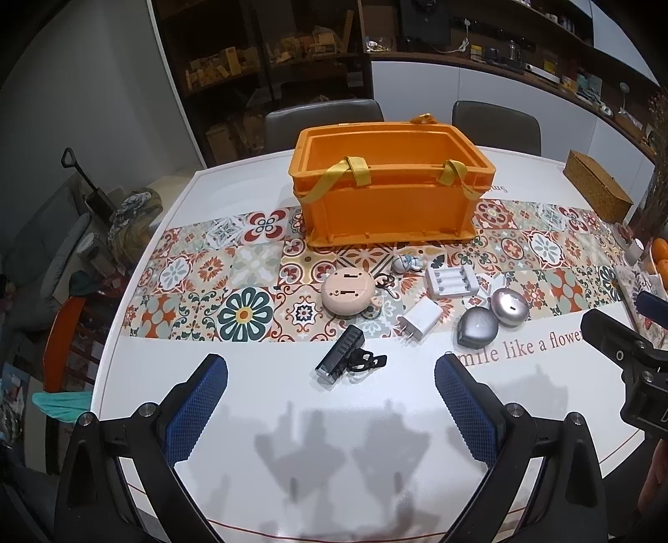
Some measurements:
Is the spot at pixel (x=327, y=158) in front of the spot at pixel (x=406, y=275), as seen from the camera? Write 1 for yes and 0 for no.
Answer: 0
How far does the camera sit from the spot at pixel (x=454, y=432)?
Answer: 23.8 cm
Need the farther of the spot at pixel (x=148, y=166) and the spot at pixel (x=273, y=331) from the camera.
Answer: The spot at pixel (x=148, y=166)
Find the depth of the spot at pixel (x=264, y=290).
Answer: 38.9 cm
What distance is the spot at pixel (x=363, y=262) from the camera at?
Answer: 39.8 cm
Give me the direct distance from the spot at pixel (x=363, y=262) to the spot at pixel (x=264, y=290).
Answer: 15.9 cm
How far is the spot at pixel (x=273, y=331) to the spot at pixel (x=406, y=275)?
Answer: 21.0 cm
